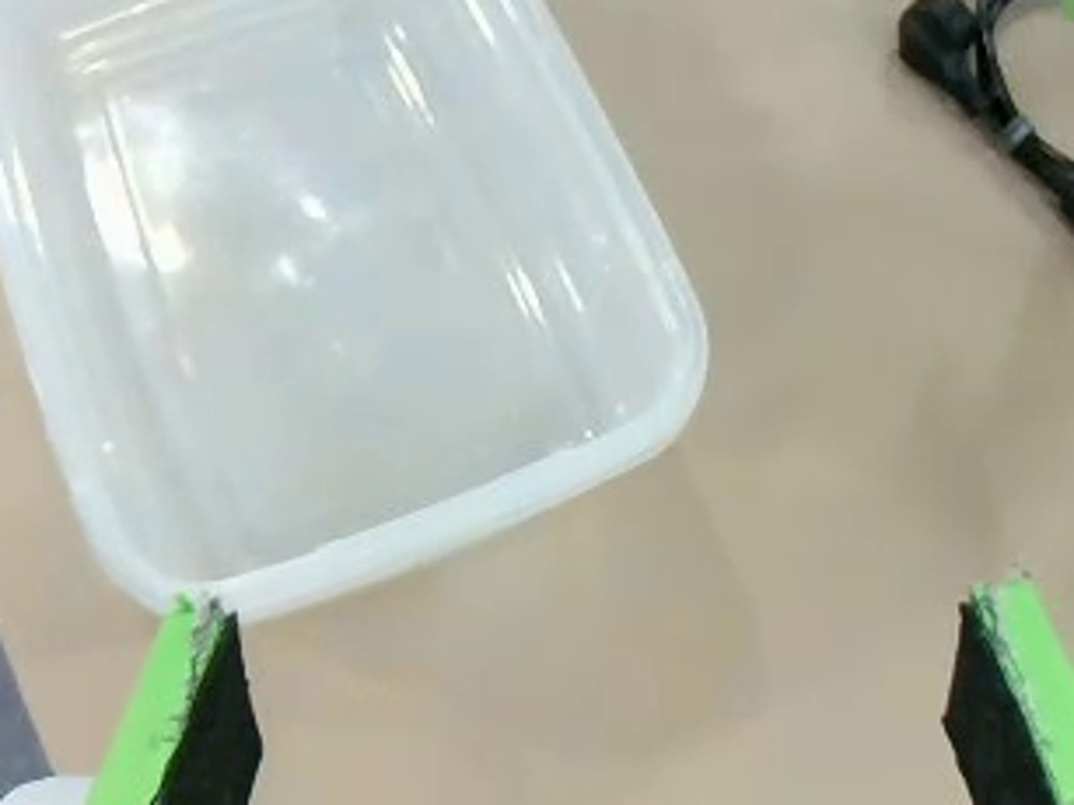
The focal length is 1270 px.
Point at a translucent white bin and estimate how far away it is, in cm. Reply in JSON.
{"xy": [351, 299], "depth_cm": 51.6}
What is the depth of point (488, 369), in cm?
51.4
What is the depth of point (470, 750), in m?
0.451
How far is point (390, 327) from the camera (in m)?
0.514
